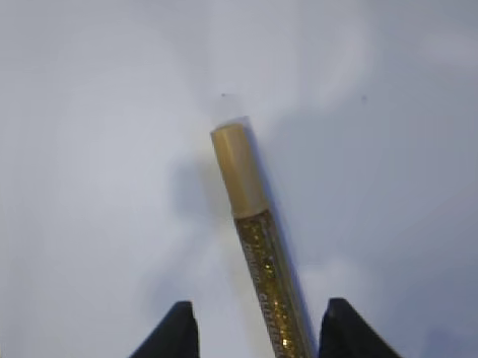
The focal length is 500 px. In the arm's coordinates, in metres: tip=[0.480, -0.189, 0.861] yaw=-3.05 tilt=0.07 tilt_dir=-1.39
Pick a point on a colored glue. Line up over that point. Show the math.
Colored glue: pixel (269, 280)
Spot straight below the gripper: (254, 226)
Offset right in the image ≈ 0.005 m
Offset up in the image ≈ -0.022 m
Image right, in the arm's axes = (cos(yaw), sin(yaw)) = (cos(-3.05), sin(-3.05)) = (-0.996, -0.091)
Image up, in the arm's axes = (-sin(yaw), cos(yaw)) = (0.091, -0.996)
Move = offset right × image right + offset up × image up = 0.005 × (-0.996, -0.091) + (-0.022) × (0.091, -0.996) = (-0.007, 0.021) m
New position = tip + move = (0.480, -0.189) + (-0.007, 0.021) = (0.473, -0.168) m
Length of the move = √((-0.007)² + 0.021²) = 0.022 m
Lined up already (within 0.02 m)? 0.022 ≥ 0.02, so no
